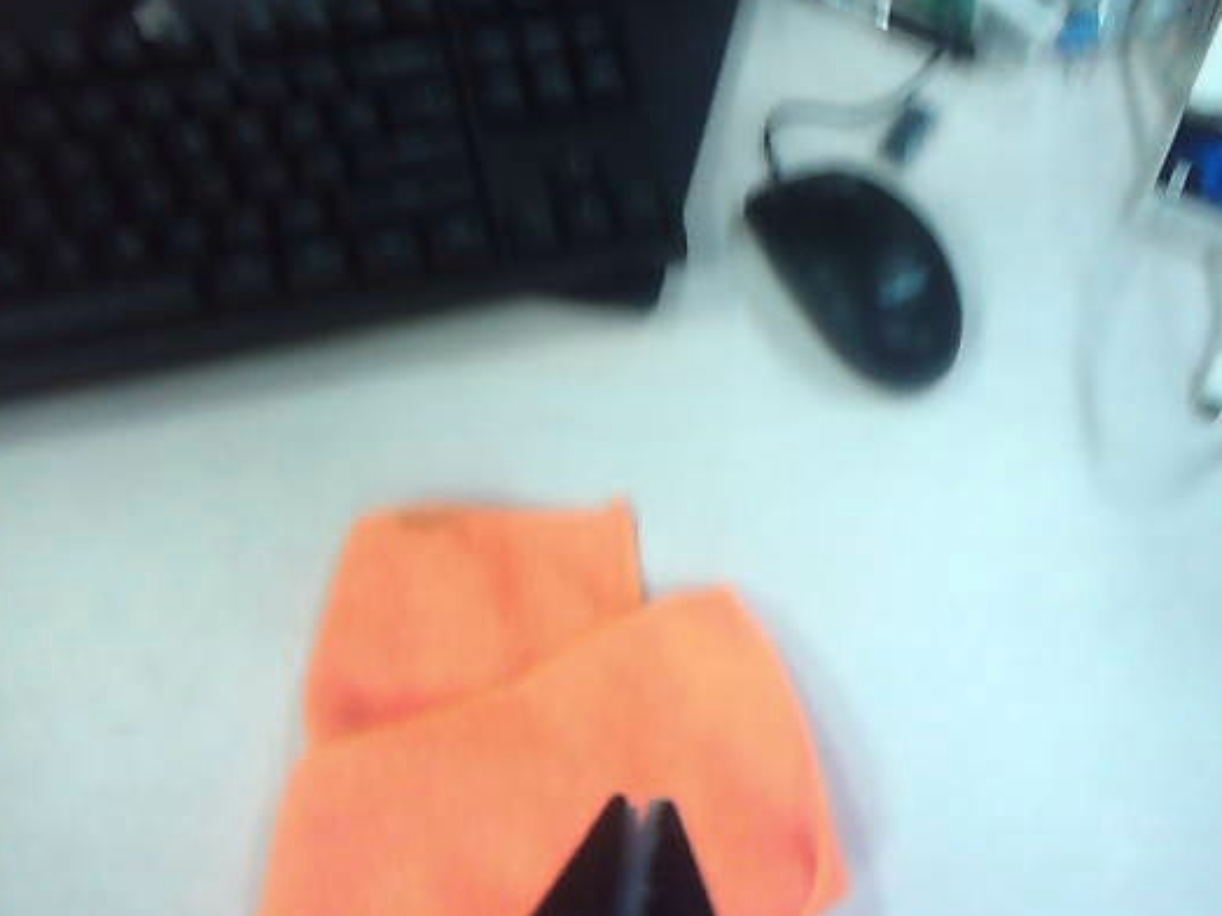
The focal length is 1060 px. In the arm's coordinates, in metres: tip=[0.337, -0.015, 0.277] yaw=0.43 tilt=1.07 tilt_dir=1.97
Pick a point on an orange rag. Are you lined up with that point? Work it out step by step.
Orange rag: pixel (498, 688)
Spot straight below the gripper: below the image
Offset right in the image ≈ -0.051 m
Offset up in the image ≈ 0.076 m
Image right, in the arm's axes = (cos(yaw), sin(yaw)) = (cos(0.43), sin(0.43)) = (0.909, 0.417)
Image up, in the arm's axes = (-sin(yaw), cos(yaw)) = (-0.417, 0.909)
Move = offset right * image right + offset up * image up = -0.051 * (0.909, 0.417) + 0.076 * (-0.417, 0.909) = (-0.078, 0.048) m
Goal = tip + move = (0.337, -0.015) + (-0.078, 0.048) = (0.259, 0.033) m
Distance to move = sqrt((-0.078)^2 + 0.048^2) = 0.092 m
Lined up (within 0.02 m)? 0.092 >= 0.02, so no
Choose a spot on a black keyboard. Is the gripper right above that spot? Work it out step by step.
Black keyboard: pixel (307, 162)
Spot straight below the gripper: below the image
Offset right in the image ≈ -0.138 m
Offset up in the image ≈ 0.250 m
Image right, in the arm's axes = (cos(yaw), sin(yaw)) = (cos(0.43), sin(0.43)) = (0.909, 0.417)
Image up, in the arm's axes = (-sin(yaw), cos(yaw)) = (-0.417, 0.909)
Move = offset right * image right + offset up * image up = -0.138 * (0.909, 0.417) + 0.250 * (-0.417, 0.909) = (-0.230, 0.170) m
Goal = tip + move = (0.337, -0.015) + (-0.230, 0.170) = (0.107, 0.155) m
Distance to move = sqrt((-0.230)^2 + 0.170^2) = 0.286 m
Lined up (within 0.02 m)? 0.286 >= 0.02, so no
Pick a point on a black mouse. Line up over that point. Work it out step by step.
Black mouse: pixel (861, 262)
Spot straight below the gripper: below the image
Offset right in the image ≈ 0.064 m
Offset up in the image ≈ 0.235 m
Image right, in the arm's axes = (cos(yaw), sin(yaw)) = (cos(0.43), sin(0.43)) = (0.909, 0.417)
Image up, in the arm's axes = (-sin(yaw), cos(yaw)) = (-0.417, 0.909)
Move = offset right * image right + offset up * image up = 0.064 * (0.909, 0.417) + 0.235 * (-0.417, 0.909) = (-0.040, 0.240) m
Goal = tip + move = (0.337, -0.015) + (-0.040, 0.240) = (0.297, 0.225) m
Distance to move = sqrt((-0.040)^2 + 0.240^2) = 0.243 m
Lined up before the move (within 0.02 m)? 0.243 >= 0.02, so no
